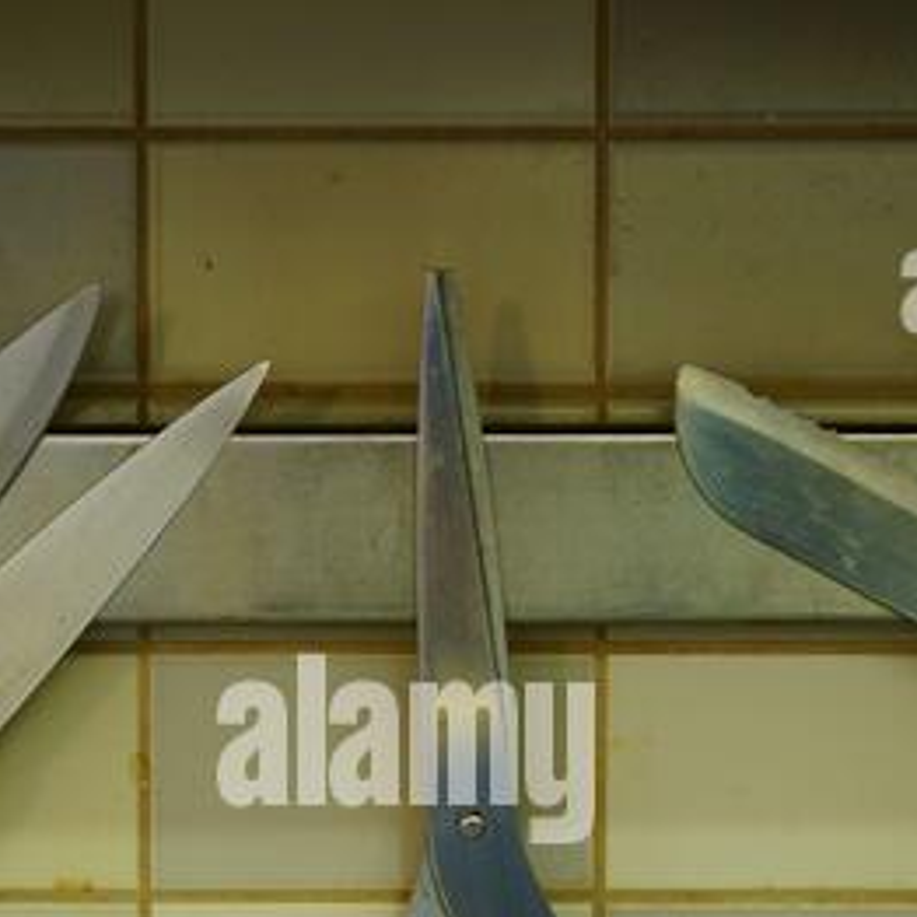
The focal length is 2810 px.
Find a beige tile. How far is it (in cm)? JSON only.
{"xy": [369, 257], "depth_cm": 60.7}
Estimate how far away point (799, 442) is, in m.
0.593
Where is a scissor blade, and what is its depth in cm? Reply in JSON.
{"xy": [474, 659], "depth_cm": 59.0}
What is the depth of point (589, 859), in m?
0.620
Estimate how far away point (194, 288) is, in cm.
60.7
